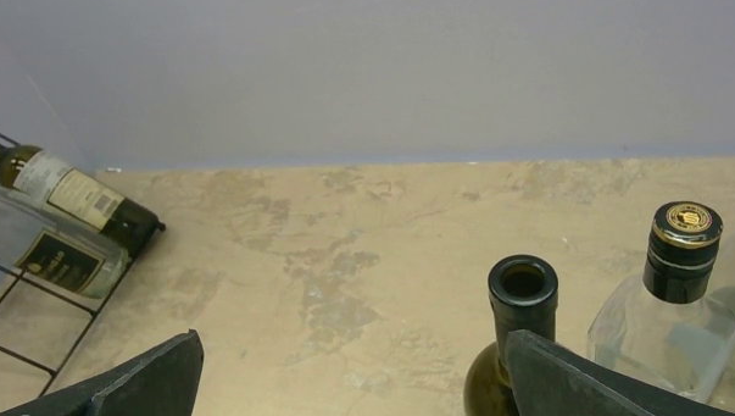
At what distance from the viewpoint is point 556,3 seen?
58.3 cm

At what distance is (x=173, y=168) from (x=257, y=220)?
25.8 cm

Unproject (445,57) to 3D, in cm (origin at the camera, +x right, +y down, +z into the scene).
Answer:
(9.7, -18.7, 66.1)

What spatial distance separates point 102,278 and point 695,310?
0.66 m

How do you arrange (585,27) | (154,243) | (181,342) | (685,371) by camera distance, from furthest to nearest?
(154,243) > (585,27) > (685,371) > (181,342)

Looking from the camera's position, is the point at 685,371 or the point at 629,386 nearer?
the point at 629,386

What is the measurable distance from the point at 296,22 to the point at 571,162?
1.318 feet

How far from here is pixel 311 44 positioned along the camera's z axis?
2.288 feet

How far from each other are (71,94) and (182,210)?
29.2 centimetres

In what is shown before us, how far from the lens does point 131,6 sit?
731 mm

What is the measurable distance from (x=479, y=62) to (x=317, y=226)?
0.984 feet

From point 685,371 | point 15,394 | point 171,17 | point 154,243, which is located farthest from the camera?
point 154,243

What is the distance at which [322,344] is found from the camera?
23.03 inches

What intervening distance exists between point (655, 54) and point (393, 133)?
1.112 feet

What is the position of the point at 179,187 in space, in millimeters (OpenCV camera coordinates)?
(-313, -34, 878)

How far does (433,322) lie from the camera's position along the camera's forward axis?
0.57 meters

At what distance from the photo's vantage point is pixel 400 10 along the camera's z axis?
63.4cm

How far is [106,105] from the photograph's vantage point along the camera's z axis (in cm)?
87.8

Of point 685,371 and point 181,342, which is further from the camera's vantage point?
point 685,371

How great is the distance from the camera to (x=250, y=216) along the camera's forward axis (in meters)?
0.78

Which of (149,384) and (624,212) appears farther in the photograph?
(624,212)

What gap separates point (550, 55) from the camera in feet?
2.05

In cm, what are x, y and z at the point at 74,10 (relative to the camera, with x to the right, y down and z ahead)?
(-42.8, -28.8, 76.1)
